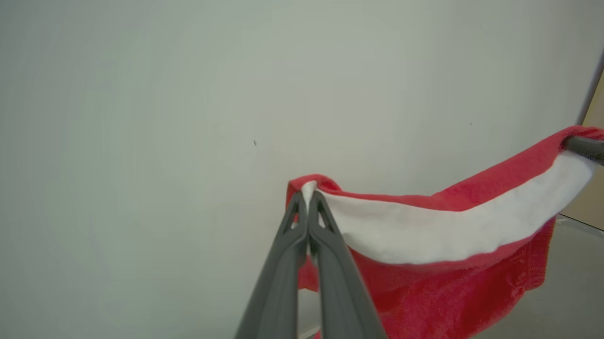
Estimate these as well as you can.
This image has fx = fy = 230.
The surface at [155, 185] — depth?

Its depth is about 0.348m.

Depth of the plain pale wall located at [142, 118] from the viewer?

Maybe 0.320m.

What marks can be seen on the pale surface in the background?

It is mostly plain, with a couple of tiny dark specks.

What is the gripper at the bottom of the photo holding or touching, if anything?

It is pinching the edge of a piece of red and white fabric.

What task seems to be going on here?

Handling or folding a cloth

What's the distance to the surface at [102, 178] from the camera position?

0.317m from the camera.

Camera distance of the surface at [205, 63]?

It's roughly 0.327m from the lens.

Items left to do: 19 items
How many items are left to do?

19 items

